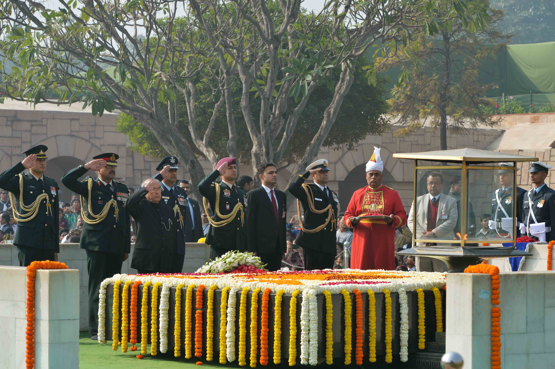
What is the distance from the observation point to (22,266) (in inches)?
494

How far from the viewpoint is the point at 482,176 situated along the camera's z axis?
1330cm

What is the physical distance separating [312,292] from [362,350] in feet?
2.76

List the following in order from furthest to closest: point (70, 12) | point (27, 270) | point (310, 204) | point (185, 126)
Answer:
point (185, 126)
point (70, 12)
point (310, 204)
point (27, 270)

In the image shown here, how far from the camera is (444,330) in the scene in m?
13.0

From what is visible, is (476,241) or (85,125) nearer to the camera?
(476,241)

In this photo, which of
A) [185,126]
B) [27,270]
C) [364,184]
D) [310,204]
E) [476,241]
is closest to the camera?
[27,270]

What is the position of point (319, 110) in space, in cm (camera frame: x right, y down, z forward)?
(118, -208, 4378)

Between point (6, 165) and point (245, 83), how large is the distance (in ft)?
63.5

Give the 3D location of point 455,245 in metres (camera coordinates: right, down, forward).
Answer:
(1.49, 0.51, 13.05)

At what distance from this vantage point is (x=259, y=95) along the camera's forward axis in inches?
1412

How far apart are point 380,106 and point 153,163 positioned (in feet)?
27.0

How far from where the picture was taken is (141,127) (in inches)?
1732

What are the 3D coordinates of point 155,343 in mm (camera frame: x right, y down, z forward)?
(-1035, 1353, 13273)

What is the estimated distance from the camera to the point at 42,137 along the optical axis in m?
48.2

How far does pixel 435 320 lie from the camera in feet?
42.7

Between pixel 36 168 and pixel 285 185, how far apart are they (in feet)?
124

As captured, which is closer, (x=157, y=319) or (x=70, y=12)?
(x=157, y=319)

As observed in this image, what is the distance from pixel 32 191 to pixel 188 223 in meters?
6.67

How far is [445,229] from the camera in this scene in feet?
43.5

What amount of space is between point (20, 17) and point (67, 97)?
3791mm

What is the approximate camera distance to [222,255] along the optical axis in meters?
17.6

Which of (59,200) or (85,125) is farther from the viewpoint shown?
(85,125)
